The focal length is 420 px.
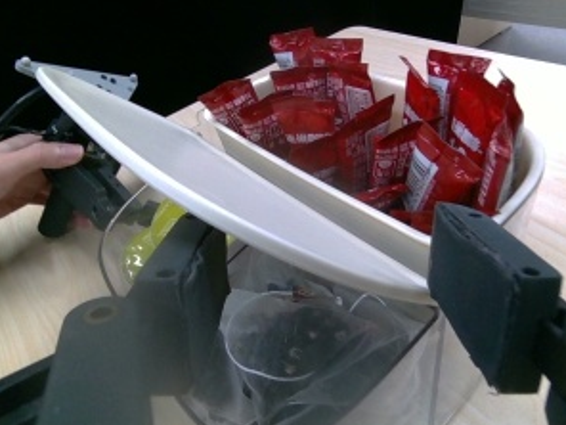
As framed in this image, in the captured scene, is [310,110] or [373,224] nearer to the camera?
[373,224]

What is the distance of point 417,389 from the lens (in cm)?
14.7

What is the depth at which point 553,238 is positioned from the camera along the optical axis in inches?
11.03

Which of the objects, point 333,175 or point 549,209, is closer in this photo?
point 333,175

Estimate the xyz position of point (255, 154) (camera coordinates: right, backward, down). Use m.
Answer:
(-0.012, -0.187, -0.026)

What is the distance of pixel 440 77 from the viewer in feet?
0.548

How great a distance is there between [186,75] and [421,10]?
81.0cm

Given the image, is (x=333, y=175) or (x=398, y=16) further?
(x=398, y=16)

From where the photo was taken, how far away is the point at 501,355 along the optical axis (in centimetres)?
7.4

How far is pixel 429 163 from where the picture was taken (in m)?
0.148

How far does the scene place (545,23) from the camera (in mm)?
1444

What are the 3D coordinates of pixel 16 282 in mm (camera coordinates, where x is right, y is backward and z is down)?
(-236, -372, 62)

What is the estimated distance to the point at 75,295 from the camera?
342 millimetres

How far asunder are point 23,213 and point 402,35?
1.783 feet

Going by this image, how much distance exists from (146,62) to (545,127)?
2.744ft

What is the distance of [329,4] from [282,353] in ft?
3.776

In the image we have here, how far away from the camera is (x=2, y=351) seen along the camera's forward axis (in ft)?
1.034
